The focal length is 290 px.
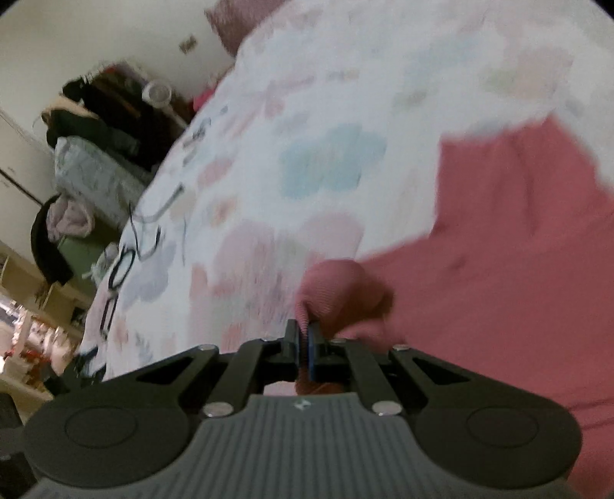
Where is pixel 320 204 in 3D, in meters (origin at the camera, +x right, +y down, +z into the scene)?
(0.019, -0.061, 0.318)

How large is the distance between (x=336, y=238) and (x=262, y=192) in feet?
0.55

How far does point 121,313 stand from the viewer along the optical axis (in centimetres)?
45.8

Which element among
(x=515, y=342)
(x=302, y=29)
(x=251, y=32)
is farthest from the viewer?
(x=251, y=32)

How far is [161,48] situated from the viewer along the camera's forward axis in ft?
5.60

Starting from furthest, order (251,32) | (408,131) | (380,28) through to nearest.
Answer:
(251,32), (380,28), (408,131)

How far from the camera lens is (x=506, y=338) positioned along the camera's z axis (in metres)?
0.13

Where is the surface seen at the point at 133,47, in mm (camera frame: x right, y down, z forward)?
(-1464, -1817, 1633)

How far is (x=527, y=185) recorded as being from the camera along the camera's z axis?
0.17 m

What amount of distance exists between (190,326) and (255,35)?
158.1 cm

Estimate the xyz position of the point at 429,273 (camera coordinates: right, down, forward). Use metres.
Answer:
(0.084, 0.010, 0.179)

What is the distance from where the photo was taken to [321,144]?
0.38m

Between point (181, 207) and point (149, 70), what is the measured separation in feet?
7.64

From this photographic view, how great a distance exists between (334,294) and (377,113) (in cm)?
29.7

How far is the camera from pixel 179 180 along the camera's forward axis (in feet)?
2.21

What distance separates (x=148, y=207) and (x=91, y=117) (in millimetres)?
1532

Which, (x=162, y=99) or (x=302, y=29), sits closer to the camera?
(x=302, y=29)

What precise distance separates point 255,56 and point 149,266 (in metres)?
1.17

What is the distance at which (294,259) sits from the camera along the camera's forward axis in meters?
0.28

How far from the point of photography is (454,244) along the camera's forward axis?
0.18 metres

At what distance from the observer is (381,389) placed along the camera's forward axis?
6.7 cm

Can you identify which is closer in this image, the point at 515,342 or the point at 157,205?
the point at 515,342

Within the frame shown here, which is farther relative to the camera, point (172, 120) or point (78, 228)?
point (172, 120)
